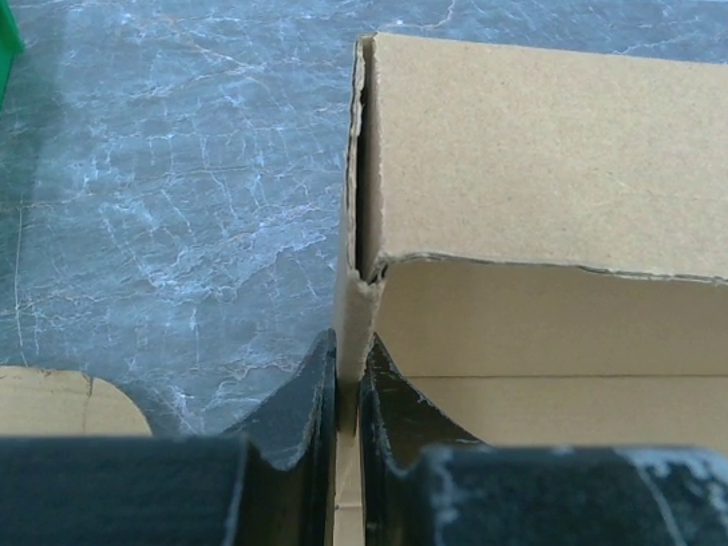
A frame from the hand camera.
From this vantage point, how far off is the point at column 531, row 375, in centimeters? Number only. 26.1
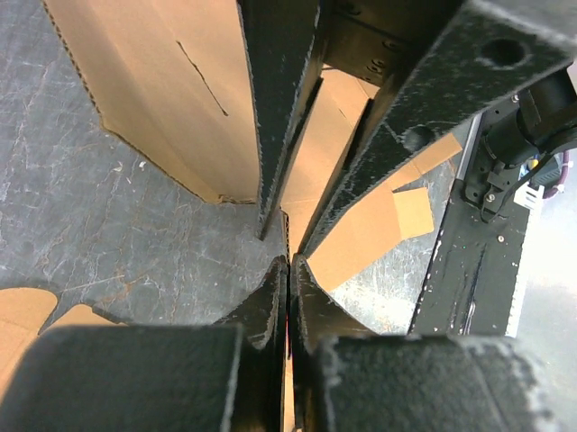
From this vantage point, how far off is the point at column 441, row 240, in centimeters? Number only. 43.8
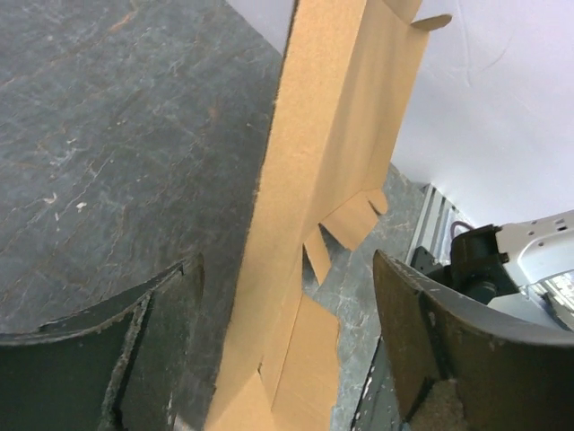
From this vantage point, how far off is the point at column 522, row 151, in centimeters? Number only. 63.7
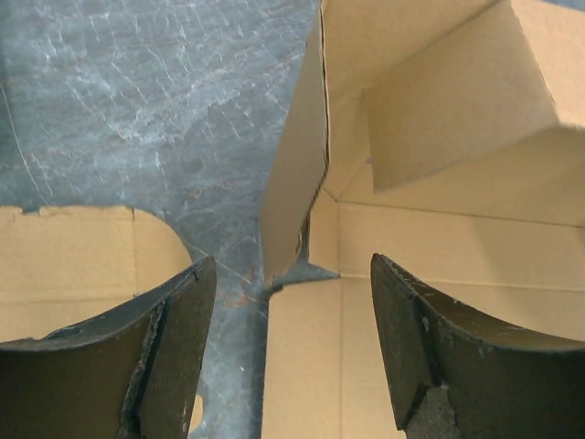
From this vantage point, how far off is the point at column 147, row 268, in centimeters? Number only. 22.8
